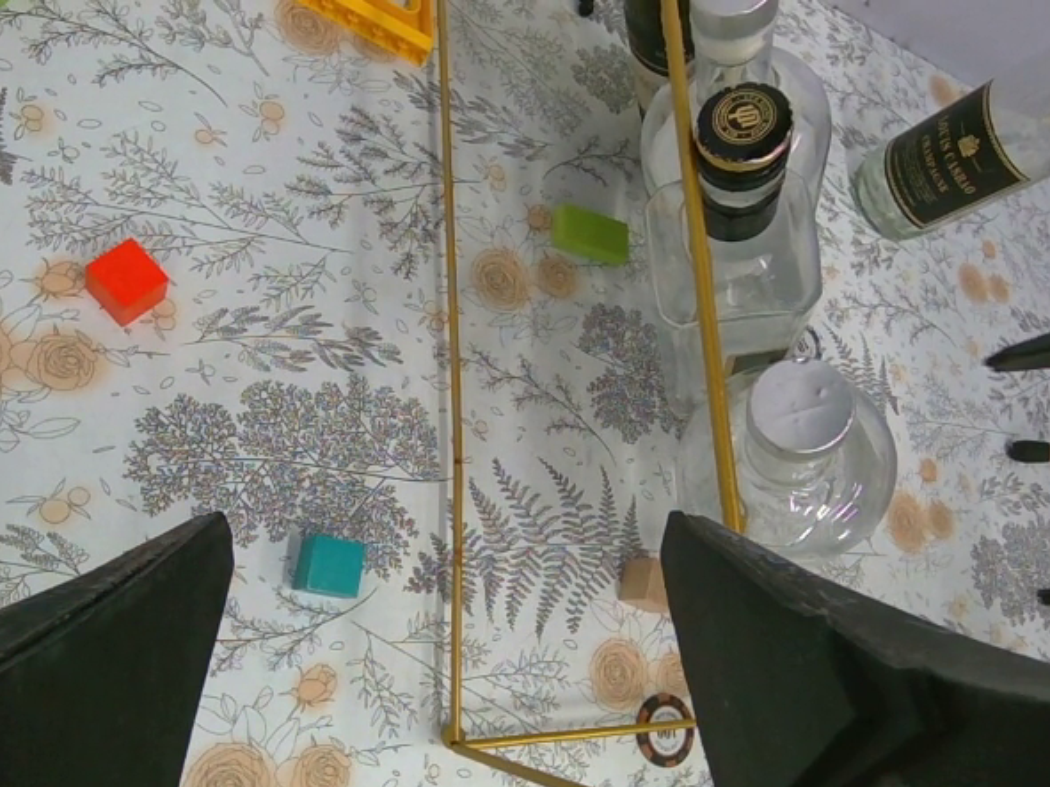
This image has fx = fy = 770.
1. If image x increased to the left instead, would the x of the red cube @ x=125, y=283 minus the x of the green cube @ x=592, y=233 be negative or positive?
positive
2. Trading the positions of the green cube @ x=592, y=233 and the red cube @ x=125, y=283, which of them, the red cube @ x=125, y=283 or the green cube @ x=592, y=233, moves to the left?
the green cube
